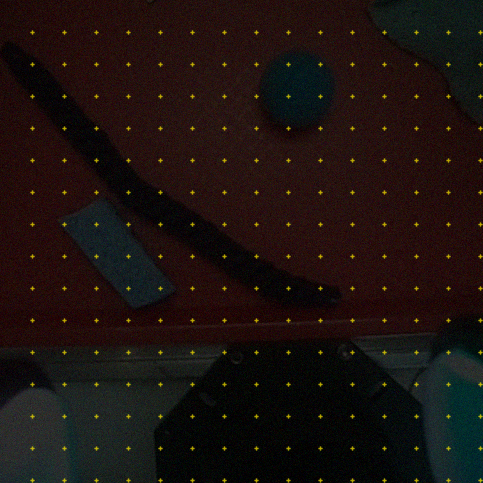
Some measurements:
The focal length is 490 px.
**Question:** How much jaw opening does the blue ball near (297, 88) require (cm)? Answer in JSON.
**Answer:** {"estimate_cm": 3.9}

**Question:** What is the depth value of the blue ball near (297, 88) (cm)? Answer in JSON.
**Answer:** {"estimate_cm": 25.2}

